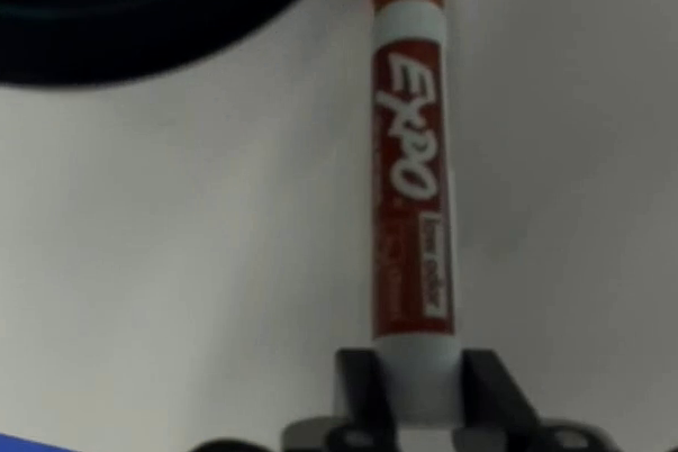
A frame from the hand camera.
A grasp on the red-brown label requires a jaw opening of about 0.6 inches.
Measured in 3D, the distance from the red-brown label located at (409, 134) to the marker located at (415, 291) is 1.4 inches.
From the lens, the red-brown label is about 6.9 inches away.
